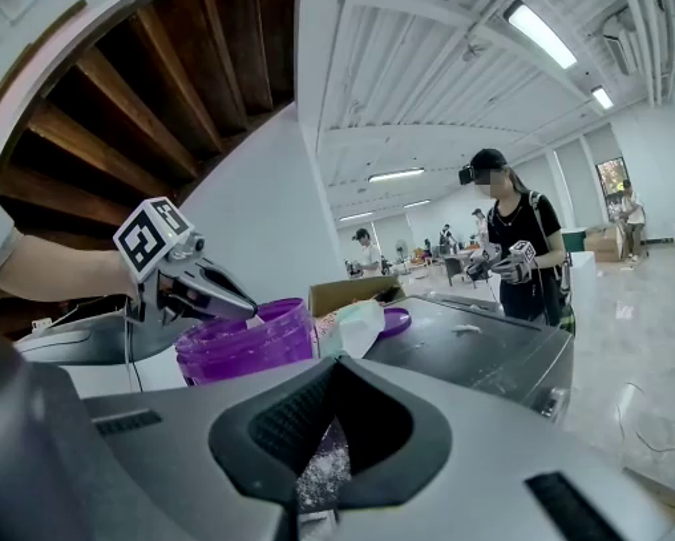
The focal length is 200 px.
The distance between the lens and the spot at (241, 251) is 143.5 cm.
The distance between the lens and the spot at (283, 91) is 134.0 cm.
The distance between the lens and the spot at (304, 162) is 155.4 cm.
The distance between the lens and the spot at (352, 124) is 212.9 cm.
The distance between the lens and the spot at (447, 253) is 402.1 cm.
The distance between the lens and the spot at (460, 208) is 383.8 cm.
